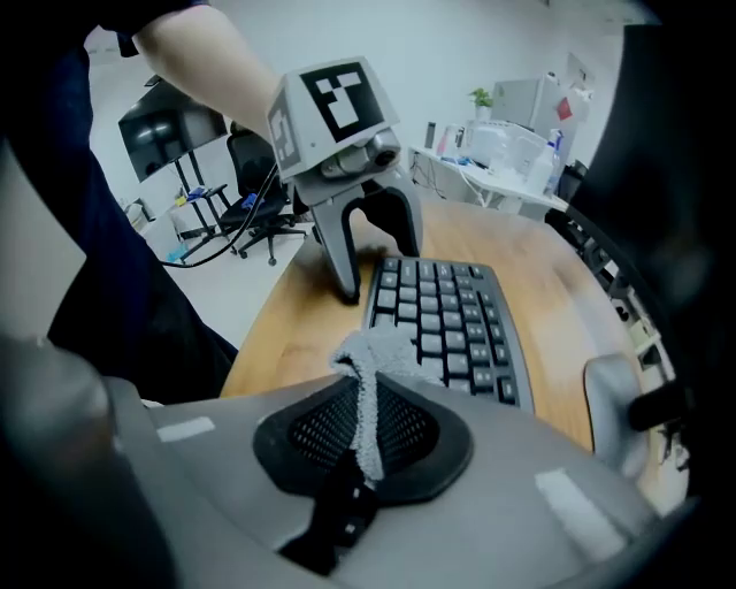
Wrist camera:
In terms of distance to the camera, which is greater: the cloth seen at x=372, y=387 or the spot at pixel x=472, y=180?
the spot at pixel x=472, y=180
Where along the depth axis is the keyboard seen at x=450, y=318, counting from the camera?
139 mm
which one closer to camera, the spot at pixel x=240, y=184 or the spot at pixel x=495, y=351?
the spot at pixel x=495, y=351
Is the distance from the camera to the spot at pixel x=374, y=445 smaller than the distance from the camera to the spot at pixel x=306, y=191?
yes
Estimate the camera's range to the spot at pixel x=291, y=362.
134 mm
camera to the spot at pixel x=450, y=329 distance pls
134 mm
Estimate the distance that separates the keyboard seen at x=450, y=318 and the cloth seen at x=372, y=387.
87 mm
